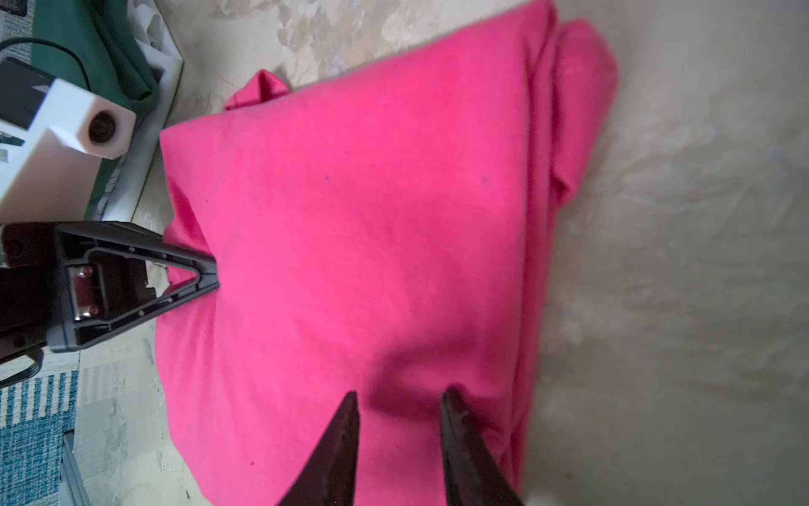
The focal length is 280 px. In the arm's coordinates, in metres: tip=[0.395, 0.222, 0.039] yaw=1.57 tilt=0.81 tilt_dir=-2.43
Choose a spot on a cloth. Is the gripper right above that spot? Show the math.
Cloth: pixel (369, 197)
Where the gripper would land: (411, 403)
Error right in the image ≈ -0.007 m
Error up in the image ≈ 0.069 m
Image right, in the arm's axes = (cos(yaw), sin(yaw)) = (cos(1.57), sin(1.57)) = (0.001, 1.000)
Image up, in the arm's axes = (-sin(yaw), cos(yaw)) = (-1.000, 0.001)
Move = error right × image right + error up × image up = -0.007 × (0.001, 1.000) + 0.069 × (-1.000, 0.001) = (-0.069, -0.007) m
Goal = tip + move = (0.395, 0.222) + (-0.069, -0.007) = (0.326, 0.215) m
Length of the move = √((-0.069)² + (-0.007)²) = 0.069 m
Lined up (within 0.02 m)? 0.069 ≥ 0.02, so no
